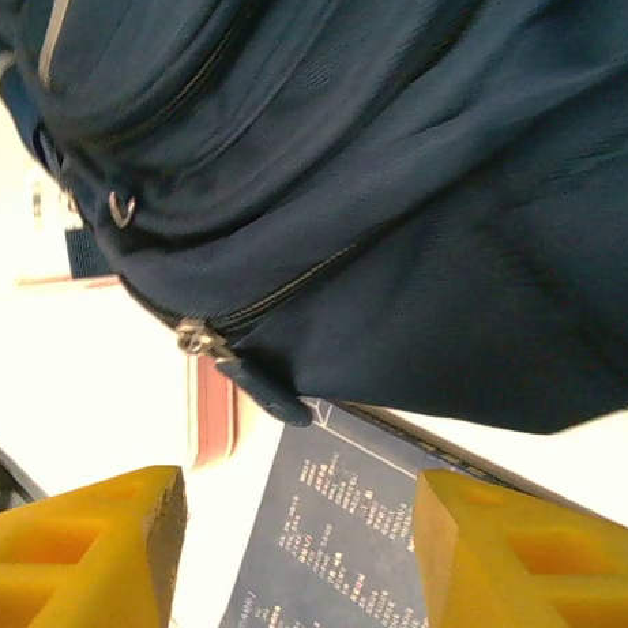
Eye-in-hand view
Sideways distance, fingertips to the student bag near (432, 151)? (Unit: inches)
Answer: Right by 0.7 inches
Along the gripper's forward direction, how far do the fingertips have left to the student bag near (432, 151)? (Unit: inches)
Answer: Around 0.4 inches
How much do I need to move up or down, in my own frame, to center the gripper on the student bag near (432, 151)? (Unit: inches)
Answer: Up by 2.2 inches
